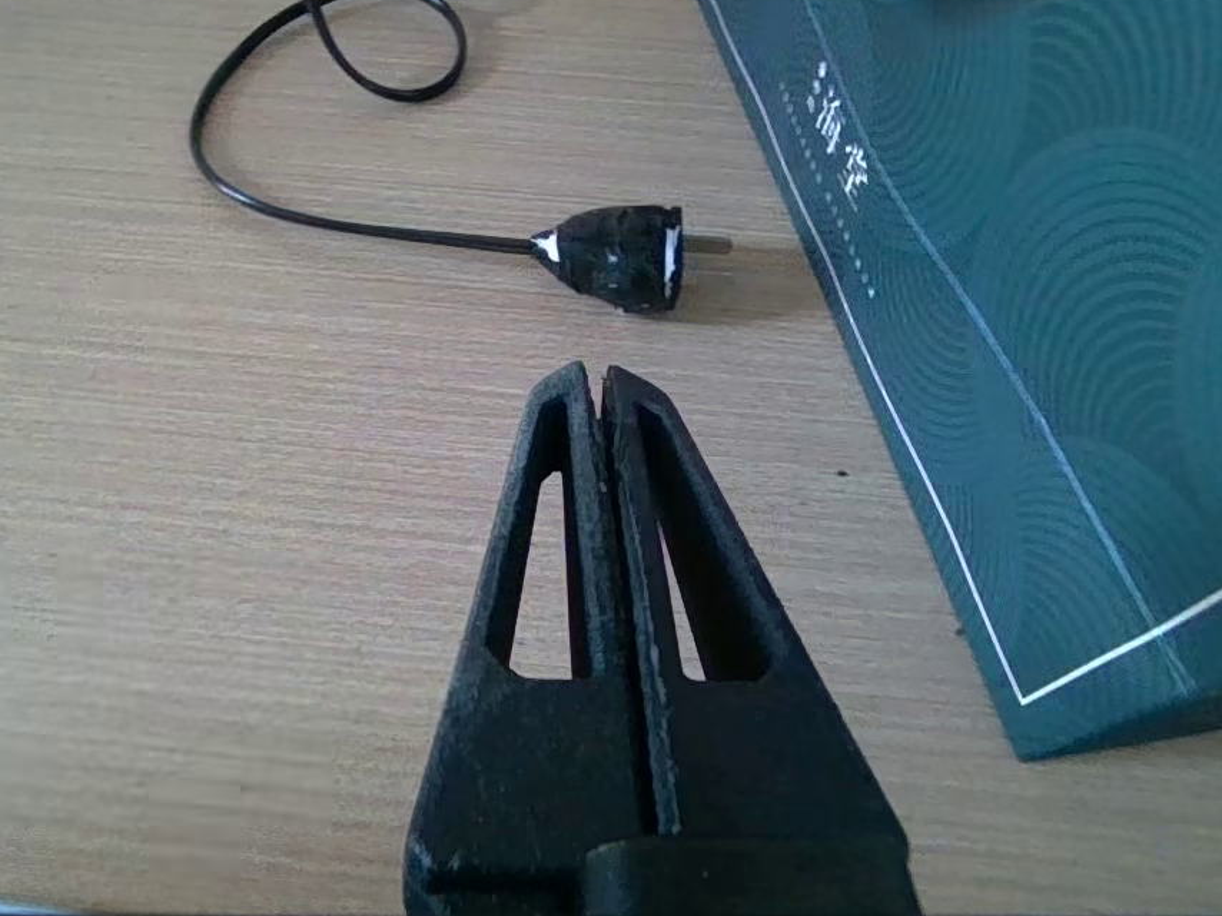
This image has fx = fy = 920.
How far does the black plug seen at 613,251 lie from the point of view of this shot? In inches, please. 10.1 in
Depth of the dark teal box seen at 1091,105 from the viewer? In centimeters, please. 15.8 cm
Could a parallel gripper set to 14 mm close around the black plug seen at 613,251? no
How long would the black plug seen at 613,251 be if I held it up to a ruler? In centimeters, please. 4.2 cm
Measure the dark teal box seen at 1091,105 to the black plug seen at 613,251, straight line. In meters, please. 0.123 m
